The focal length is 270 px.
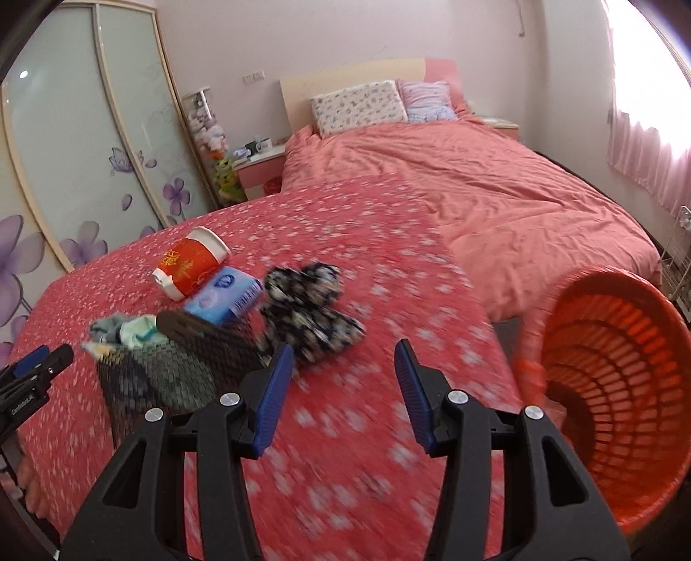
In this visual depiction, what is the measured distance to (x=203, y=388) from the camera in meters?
0.157

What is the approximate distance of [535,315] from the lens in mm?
178

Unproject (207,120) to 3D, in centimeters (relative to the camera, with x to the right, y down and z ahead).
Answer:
(-106.0, -124.5, 158.1)

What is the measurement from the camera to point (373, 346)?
0.180 metres

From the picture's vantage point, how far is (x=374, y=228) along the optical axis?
11.25 inches

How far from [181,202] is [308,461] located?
2.044 m

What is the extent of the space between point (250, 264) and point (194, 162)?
2.219 metres

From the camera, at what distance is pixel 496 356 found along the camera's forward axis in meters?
0.154

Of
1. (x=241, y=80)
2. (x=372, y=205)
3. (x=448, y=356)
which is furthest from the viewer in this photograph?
(x=241, y=80)

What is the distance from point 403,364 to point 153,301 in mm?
308

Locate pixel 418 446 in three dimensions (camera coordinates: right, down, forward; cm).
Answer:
(4.1, 9.2, 12.5)

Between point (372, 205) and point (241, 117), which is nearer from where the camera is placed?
point (372, 205)

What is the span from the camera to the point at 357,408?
0.490ft

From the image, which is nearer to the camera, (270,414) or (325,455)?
(270,414)

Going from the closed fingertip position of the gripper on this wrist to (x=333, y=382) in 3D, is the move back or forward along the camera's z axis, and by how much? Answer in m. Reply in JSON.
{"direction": "forward", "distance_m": 0.036}

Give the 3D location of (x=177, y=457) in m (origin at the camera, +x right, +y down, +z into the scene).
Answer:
(-0.051, 0.054, 0.056)

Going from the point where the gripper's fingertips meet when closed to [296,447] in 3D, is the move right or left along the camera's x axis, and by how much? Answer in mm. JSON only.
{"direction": "left", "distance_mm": 29}

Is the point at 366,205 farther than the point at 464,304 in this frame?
Yes

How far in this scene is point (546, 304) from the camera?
18.1 cm

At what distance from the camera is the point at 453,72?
5.193 ft

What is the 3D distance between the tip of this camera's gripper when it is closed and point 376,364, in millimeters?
49

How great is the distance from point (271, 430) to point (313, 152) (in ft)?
4.986

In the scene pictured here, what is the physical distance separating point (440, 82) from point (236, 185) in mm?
1894

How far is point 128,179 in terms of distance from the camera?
109.0cm

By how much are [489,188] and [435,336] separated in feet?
2.974

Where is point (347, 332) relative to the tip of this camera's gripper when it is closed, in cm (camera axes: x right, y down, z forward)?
(0.1, -0.3, 4.2)

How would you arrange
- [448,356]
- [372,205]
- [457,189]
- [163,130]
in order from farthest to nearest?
[163,130] > [457,189] > [372,205] > [448,356]
